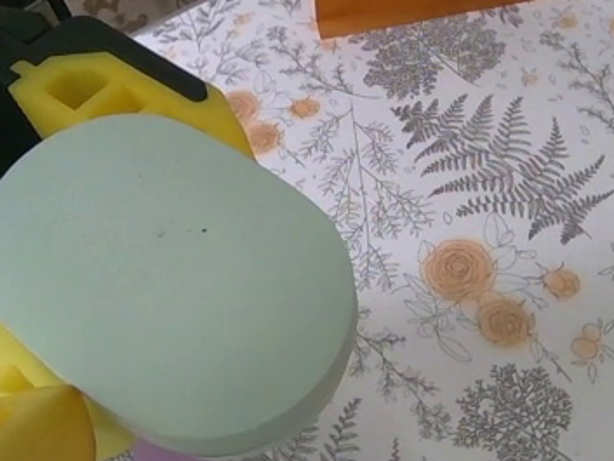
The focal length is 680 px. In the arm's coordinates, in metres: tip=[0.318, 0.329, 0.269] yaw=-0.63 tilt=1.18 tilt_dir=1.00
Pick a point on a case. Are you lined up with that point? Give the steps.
Case: pixel (162, 287)
Going straight down, the gripper lands: below the image
Offset right in the image ≈ -0.027 m
Offset up in the image ≈ 0.013 m
Image right, in the arm's axes = (cos(yaw), sin(yaw)) = (cos(-0.63), sin(-0.63)) = (0.808, -0.589)
Image up, in the arm's axes = (-sin(yaw), cos(yaw)) = (0.589, 0.808)
Move = offset right · image right + offset up · image up = -0.027 · (0.808, -0.589) + 0.013 · (0.589, 0.808) = (-0.014, 0.026) m
Goal = tip + move = (0.318, 0.329) + (-0.014, 0.026) = (0.304, 0.355) m
Distance to move = √((-0.014)² + 0.026²) = 0.030 m
Lined up (within 0.02 m)? 0.030 ≥ 0.02, so no
